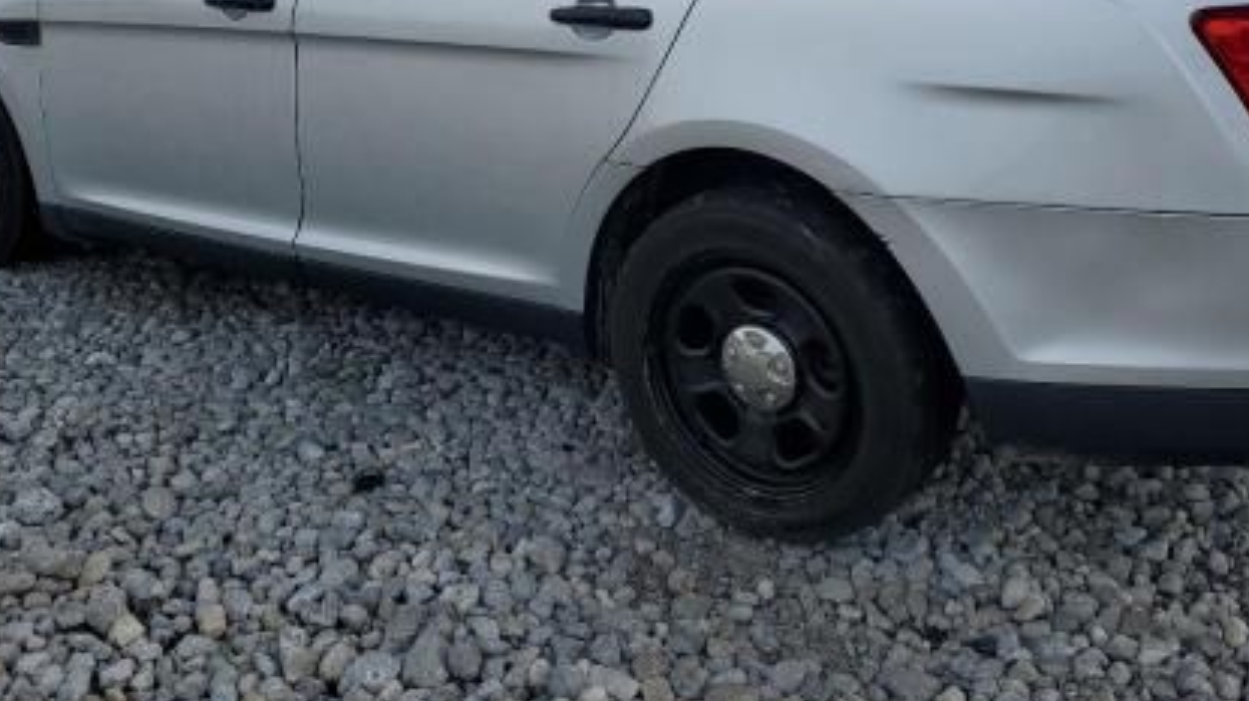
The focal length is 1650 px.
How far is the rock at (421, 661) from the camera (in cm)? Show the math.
Opposite edges: (427, 627), (427, 688)
Physical size ~ 11.0 cm
Size in pixels = 688 - 627 = 61 px
Depth = focal length * physical size / size in pixels = 1650 * 11.0 / 61 = 297.5 cm
